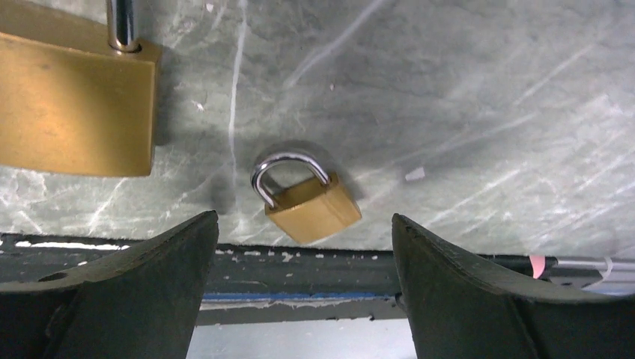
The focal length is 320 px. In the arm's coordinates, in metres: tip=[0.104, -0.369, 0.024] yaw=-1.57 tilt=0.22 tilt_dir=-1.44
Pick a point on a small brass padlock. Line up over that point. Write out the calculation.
Small brass padlock: at (311, 209)
Where the gripper would land: (303, 219)
Offset right in the image ≈ 0.004 m
Offset up in the image ≈ 0.007 m
Image right, in the arm's axes = (cos(yaw), sin(yaw)) = (cos(-1.57), sin(-1.57)) = (0.001, -1.000)
Image up, in the arm's axes = (-sin(yaw), cos(yaw)) = (1.000, 0.001)
Move = offset right × image right + offset up × image up = 0.004 × (0.001, -1.000) + 0.007 × (1.000, 0.001) = (0.007, -0.004) m
Target = tip + move = (0.104, -0.369) + (0.007, -0.004) = (0.111, -0.373) m
Length of the move = √(0.007² + (-0.004)²) = 0.008 m
Lined up to begin with (within 0.02 m)? 0.008 < 0.02, so yes
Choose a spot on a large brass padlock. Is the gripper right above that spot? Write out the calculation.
Large brass padlock: at (80, 67)
Where the gripper would land: (303, 219)
Offset right in the image ≈ -0.053 m
Offset up in the image ≈ 0.084 m
Image right, in the arm's axes = (cos(yaw), sin(yaw)) = (cos(-1.57), sin(-1.57)) = (0.001, -1.000)
Image up, in the arm's axes = (-sin(yaw), cos(yaw)) = (1.000, 0.001)
Move = offset right × image right + offset up × image up = -0.053 × (0.001, -1.000) + 0.084 × (1.000, 0.001) = (0.084, 0.053) m
Target = tip + move = (0.104, -0.369) + (0.084, 0.053) = (0.188, -0.316) m
Length of the move = √(0.084² + 0.053²) = 0.099 m
Lined up (within 0.02 m)? 0.099 ≥ 0.02, so no
